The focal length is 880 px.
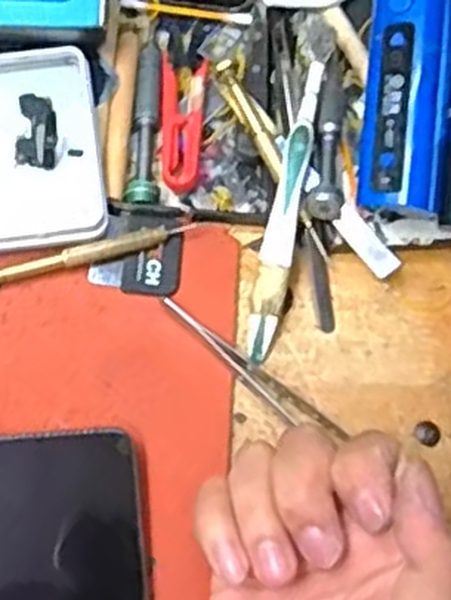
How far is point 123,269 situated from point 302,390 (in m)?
0.098

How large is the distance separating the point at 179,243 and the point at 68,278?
56 mm

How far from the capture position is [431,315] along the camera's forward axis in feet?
1.426

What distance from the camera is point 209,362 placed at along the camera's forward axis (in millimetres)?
408

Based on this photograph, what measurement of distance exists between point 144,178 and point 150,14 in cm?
10.1

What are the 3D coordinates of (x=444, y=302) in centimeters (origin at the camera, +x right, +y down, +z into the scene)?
(10.3, -0.1, 43.9)

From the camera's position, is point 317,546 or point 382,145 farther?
point 382,145

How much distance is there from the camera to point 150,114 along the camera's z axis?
43.9cm

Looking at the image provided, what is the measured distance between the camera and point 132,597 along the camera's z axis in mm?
362

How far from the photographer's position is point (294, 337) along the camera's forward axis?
1.388 ft

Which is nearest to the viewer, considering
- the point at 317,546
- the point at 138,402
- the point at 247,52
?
the point at 317,546

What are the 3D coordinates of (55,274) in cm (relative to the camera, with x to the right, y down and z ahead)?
(-8.0, -1.2, 40.9)

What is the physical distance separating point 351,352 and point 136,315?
10.0cm

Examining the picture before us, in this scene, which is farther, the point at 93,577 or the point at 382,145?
the point at 382,145

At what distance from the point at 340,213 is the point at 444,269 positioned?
0.060 m

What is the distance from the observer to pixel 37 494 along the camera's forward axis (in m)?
0.365

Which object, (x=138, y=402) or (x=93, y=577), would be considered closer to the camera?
(x=93, y=577)

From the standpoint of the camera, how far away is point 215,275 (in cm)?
42.3

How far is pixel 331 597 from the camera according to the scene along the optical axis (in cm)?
34.7

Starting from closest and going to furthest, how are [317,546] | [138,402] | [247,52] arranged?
[317,546] → [138,402] → [247,52]

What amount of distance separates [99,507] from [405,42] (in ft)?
0.819

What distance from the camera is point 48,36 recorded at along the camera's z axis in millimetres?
420

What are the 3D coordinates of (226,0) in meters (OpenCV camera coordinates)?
(0.002, -0.164, 0.468)
